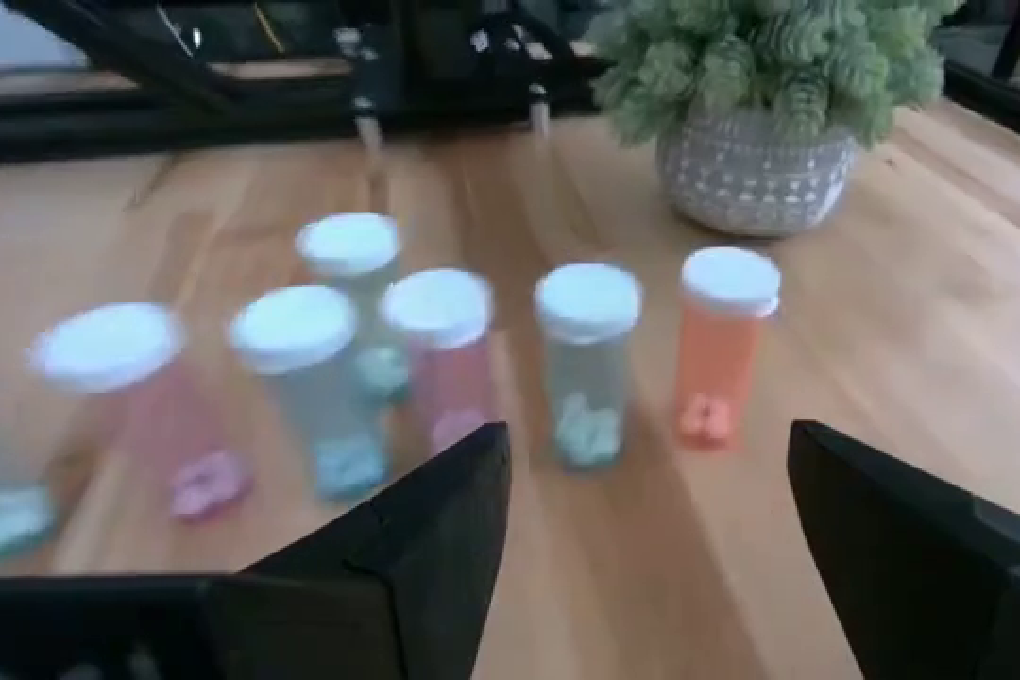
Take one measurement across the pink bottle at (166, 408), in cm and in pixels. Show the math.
Actual size ≈ 6.5 cm
Edges: (80, 315), (244, 492)
Size in the image = √((244 - 80)² + (492 - 315)²) = 241 px
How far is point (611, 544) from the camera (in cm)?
17.1
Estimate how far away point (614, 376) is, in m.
0.170
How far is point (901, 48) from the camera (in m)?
0.227
